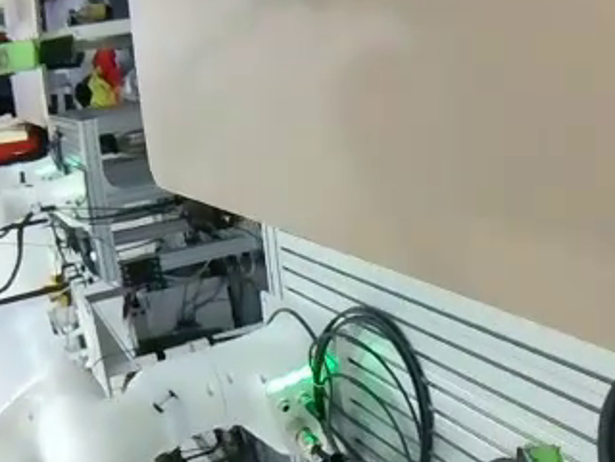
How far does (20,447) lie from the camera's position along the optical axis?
799 mm

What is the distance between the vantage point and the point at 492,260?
38.8 cm

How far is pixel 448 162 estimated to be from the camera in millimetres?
407

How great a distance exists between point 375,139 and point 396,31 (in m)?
0.079

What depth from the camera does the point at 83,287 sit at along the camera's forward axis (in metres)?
2.621

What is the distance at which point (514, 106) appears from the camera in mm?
349

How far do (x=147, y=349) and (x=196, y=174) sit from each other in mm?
2223

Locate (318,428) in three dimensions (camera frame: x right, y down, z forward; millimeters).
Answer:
(13, 262, 905)

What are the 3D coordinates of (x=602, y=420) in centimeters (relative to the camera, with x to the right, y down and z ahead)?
(22.8, 14.4, 49.1)

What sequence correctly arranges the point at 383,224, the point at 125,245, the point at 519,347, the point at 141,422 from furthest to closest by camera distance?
1. the point at 125,245
2. the point at 141,422
3. the point at 519,347
4. the point at 383,224

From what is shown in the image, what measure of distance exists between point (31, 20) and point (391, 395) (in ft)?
6.462

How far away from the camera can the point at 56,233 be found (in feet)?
8.932

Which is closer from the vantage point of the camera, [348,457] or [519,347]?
[519,347]

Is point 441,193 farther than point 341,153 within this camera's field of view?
No

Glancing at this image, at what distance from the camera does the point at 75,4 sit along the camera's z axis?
14.061 ft

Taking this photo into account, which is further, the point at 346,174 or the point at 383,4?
the point at 346,174

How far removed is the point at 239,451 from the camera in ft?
11.651

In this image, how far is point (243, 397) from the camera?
900 millimetres

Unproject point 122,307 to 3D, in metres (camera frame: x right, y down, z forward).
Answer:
(-0.822, 0.325, 2.996)

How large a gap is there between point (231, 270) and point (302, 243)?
2.341 meters

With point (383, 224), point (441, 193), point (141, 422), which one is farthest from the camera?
point (141, 422)

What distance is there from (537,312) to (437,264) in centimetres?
8.9

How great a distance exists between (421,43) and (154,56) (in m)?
0.568
